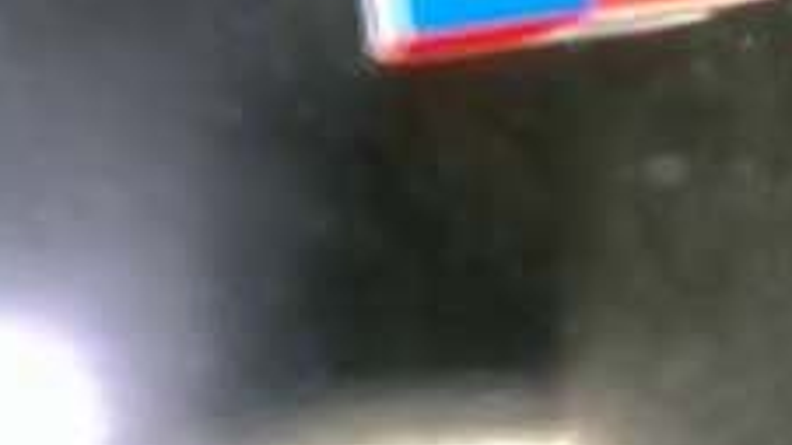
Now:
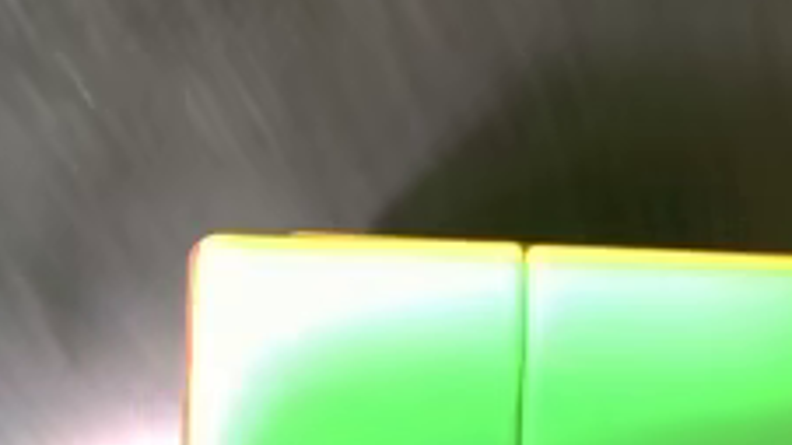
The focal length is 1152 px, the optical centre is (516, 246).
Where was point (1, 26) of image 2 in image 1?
out of view
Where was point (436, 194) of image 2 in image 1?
out of view
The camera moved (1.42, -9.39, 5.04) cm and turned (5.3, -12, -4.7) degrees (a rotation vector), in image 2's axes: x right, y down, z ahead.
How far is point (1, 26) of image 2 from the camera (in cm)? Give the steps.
In image 1: out of view, so can't triangulate
Depth ≈ 14.6 cm
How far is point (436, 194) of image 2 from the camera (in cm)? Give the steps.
In image 1: out of view, so can't triangulate
Depth ≈ 14.2 cm
